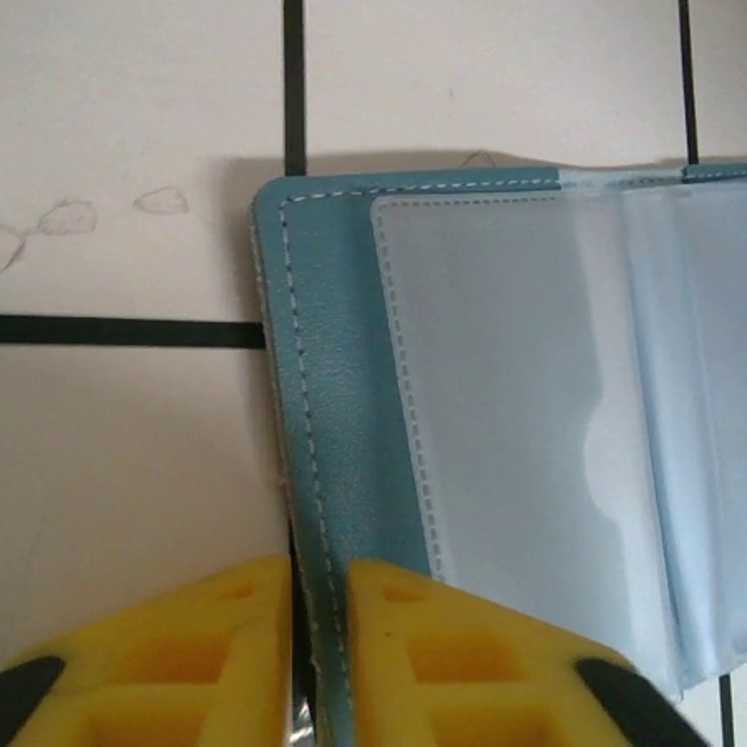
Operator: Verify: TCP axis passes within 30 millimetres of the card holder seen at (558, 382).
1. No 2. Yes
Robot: 1. No
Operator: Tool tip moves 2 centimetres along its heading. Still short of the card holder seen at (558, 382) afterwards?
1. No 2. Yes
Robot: 2. Yes
